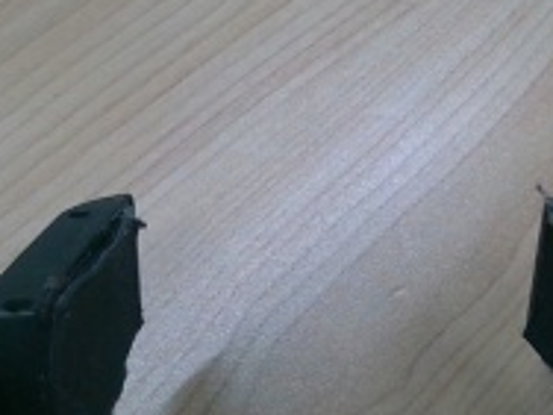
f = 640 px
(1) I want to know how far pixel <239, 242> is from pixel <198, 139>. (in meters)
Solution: 0.030 meters.
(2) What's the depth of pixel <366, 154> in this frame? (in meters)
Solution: 0.142 meters.
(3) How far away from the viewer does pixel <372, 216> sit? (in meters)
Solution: 0.133 meters.
